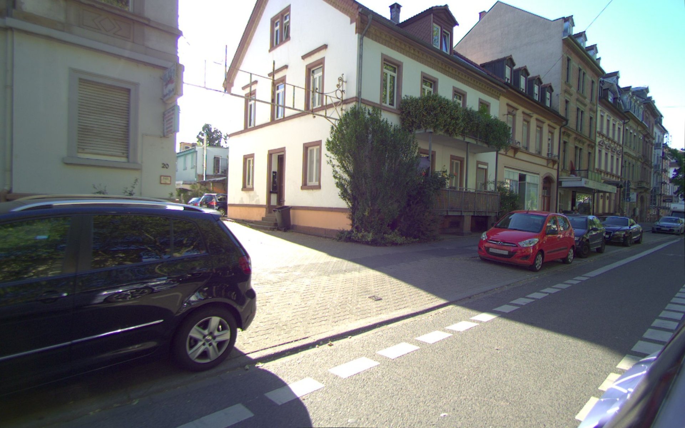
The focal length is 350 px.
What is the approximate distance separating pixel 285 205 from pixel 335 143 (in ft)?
14.3

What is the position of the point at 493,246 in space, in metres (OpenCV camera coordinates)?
(4.24, 0.95, 9.68)

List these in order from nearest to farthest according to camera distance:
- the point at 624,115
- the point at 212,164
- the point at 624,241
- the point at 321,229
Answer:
the point at 321,229 < the point at 624,241 < the point at 212,164 < the point at 624,115

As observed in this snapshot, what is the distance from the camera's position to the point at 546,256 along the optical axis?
9.24 metres

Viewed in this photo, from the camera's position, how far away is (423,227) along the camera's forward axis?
13389mm

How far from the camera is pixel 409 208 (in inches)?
569

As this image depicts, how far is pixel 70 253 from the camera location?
2.73 metres

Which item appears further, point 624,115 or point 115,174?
point 624,115

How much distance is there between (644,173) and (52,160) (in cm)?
6252

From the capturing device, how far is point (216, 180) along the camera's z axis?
3235cm

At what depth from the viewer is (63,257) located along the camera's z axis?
2.76 m

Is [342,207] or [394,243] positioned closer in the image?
[394,243]

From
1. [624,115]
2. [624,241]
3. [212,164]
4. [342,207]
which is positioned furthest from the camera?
[624,115]

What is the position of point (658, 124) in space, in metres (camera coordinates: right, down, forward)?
(49.32, -12.61, 54.51)

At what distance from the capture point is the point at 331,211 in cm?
1436

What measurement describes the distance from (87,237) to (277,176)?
52.0ft

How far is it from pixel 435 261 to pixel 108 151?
8439 millimetres

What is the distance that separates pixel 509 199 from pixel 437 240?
6.96 m

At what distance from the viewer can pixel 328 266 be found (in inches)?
323

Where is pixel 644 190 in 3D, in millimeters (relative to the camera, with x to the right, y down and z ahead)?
(41610, -2482, 48018)

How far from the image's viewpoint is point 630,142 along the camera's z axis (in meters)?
42.4

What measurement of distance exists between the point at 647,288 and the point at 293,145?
13.3m
